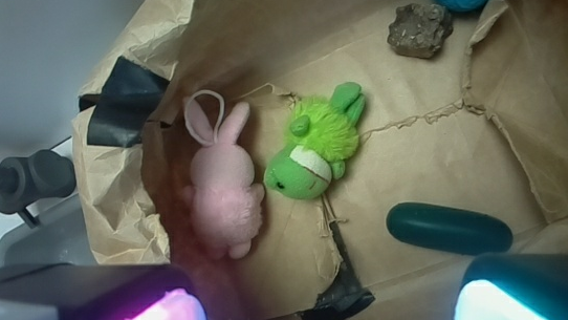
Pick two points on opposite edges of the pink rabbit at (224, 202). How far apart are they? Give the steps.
Real span ≈ 8.2 cm
Opposite edges: (224, 121), (224, 255)
Span in the image = 255 − 121 = 134 px
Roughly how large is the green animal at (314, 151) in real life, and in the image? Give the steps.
Real span ≈ 7.4 cm
Opposite edges: (293, 198), (347, 83)
Span in the image = √((347 − 293)² + (198 − 83)²) = 127 px
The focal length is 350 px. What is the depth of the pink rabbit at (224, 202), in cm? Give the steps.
Distance from the camera = focal length × real span ÷ span in the image = 350 × 8.2 ÷ 134 = 21.4 cm
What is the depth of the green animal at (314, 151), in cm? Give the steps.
Distance from the camera = focal length × real span ÷ span in the image = 350 × 7.4 ÷ 127 = 20.4 cm
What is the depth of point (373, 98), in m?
0.219
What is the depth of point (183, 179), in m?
0.207
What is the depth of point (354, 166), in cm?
21.9
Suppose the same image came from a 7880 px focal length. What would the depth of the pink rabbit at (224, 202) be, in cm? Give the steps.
Distance from the camera = focal length × real span ÷ span in the image = 7880 × 8.2 ÷ 134 = 482.2 cm
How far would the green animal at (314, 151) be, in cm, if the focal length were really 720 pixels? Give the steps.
Distance from the camera = focal length × real span ÷ span in the image = 720 × 7.4 ÷ 127 = 42.0 cm
